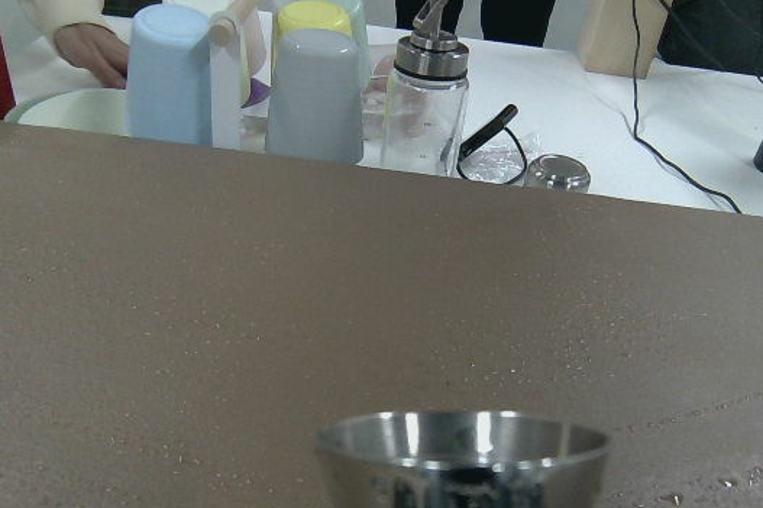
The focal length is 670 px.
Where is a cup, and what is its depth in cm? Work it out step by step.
Pixel: (314, 106)
Edge pixels: (273, 90), (359, 98)
Size in the image = sqrt((359 - 273)**2 + (98 - 90)**2) = 86 px
Real size ~ 6.0 cm
Depth = focal length * real size / size in the image = 670 * 6.0 / 86 = 46.7 cm
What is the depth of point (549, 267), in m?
0.38
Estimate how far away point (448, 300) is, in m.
0.34
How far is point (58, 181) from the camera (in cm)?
38.6
